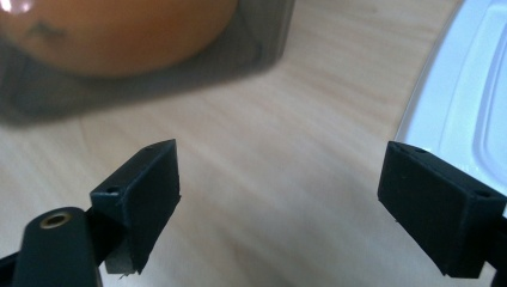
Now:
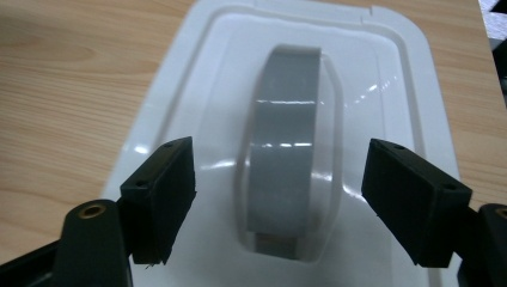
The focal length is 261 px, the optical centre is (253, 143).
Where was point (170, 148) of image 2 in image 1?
on the gripper
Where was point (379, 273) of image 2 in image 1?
out of view
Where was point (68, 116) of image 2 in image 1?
[366, 45]
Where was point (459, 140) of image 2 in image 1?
out of view
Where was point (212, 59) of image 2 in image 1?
[483, 35]
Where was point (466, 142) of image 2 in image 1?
out of view
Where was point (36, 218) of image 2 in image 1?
[354, 99]
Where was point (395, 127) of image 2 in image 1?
out of view
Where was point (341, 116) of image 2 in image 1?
out of view
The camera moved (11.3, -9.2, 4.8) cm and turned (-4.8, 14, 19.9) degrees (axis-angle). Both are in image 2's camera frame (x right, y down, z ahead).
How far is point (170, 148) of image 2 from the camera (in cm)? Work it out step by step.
In image 1: it moves with the camera, so can't triangulate
Estimated depth ≈ 8.6 cm
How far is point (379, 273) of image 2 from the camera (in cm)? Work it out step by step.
In image 1: out of view, so can't triangulate
Estimated depth ≈ 11.9 cm
